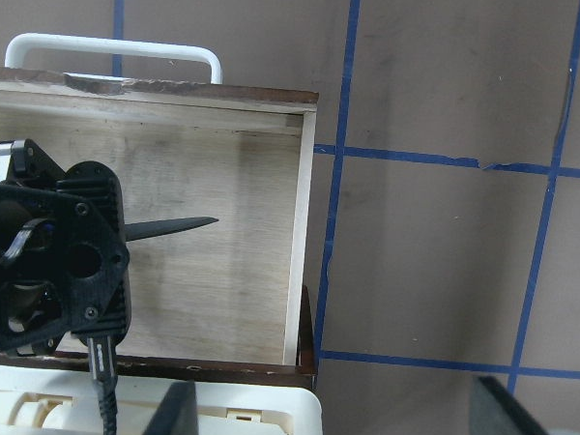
Say how much deeper point (400,139) sits than point (7,96). Report lengths in cm. Answer in JSON. Answer: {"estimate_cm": 14.2}
From where this photo was taken, how far away is point (403,184)? Report lengths in cm. Answer in JSON. Answer: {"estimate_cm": 48.9}
What's the depth of point (141,415) in this frame? Report lengths in cm. Answer in JSON. Answer: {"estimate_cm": 27.3}
What distance separates point (219,173) from the camera? Report lengths in cm. Answer in JSON. Answer: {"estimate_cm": 37.1}
Point (190,169) is less than 70 centimetres from camera, true? Answer in JSON. Answer: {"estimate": true}
